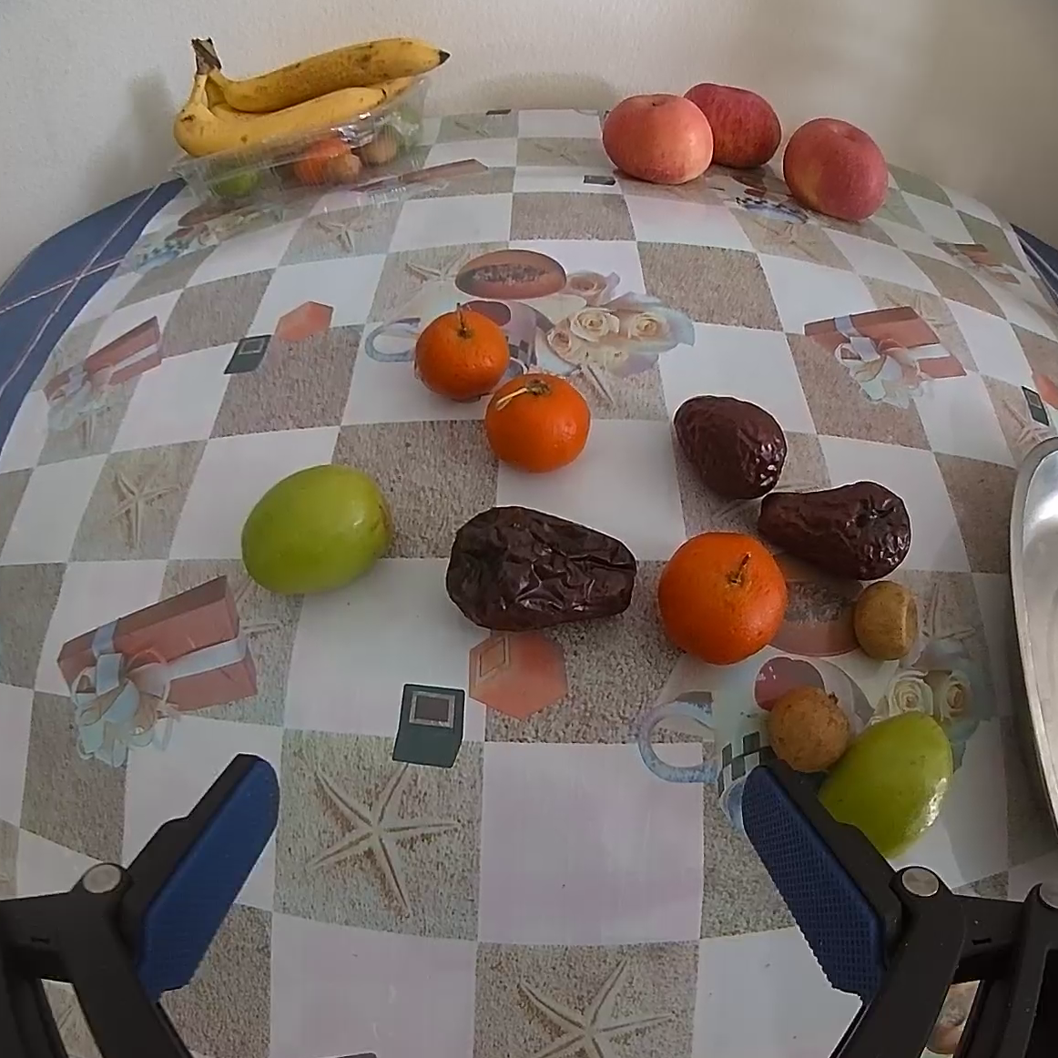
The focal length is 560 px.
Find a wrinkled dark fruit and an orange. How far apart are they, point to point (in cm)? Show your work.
Wrinkled dark fruit: pixel (523, 568), depth ≈ 15.3 cm
Orange: pixel (721, 589), depth ≈ 14.8 cm
Difference in the image plane ≈ 5.5 cm
Depth difference = 15.3 - 14.8 = 0.5 cm
Distance = √(difference in the image plane² + depth difference²) = √(5.5² + 0.5²) = 5.5 cm
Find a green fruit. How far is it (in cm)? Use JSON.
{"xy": [316, 532], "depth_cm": 16.1}
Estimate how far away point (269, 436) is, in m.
0.218
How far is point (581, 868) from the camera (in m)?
0.149
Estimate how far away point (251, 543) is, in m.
0.164
